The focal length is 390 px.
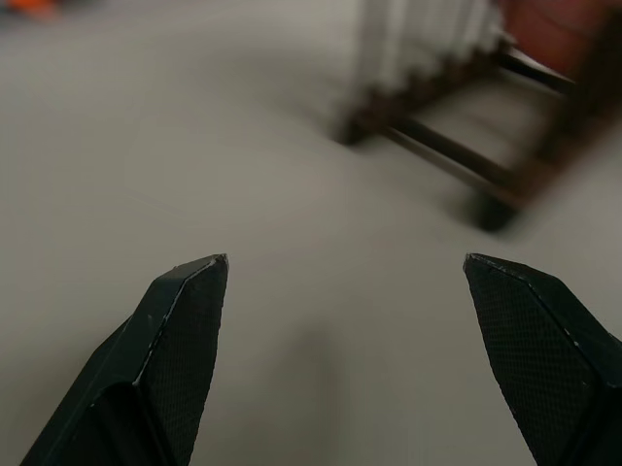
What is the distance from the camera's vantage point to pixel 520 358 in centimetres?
7.7

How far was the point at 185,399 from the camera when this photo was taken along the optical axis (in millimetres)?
70

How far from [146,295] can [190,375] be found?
0.018 meters

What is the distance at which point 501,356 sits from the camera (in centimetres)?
8.5

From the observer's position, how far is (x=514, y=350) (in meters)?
0.080

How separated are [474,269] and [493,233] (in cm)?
11.4

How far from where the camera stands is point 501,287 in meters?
0.085

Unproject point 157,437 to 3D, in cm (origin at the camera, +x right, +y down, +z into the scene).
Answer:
(-2.5, 3.3, 6.1)

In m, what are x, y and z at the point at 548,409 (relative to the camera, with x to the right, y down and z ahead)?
(0.043, 0.032, 0.068)

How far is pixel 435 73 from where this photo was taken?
0.972ft

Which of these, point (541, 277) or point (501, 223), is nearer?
point (541, 277)

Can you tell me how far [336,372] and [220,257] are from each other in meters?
0.065

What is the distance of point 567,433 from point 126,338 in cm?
7.5

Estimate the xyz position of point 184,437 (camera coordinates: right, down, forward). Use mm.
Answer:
(-23, 37, 70)

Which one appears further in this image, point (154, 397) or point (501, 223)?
point (501, 223)

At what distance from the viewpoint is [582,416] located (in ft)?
0.197

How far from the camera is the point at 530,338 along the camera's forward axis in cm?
7.4

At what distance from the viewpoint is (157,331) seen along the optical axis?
2.49 inches

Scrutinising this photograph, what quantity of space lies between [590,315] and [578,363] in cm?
1.1
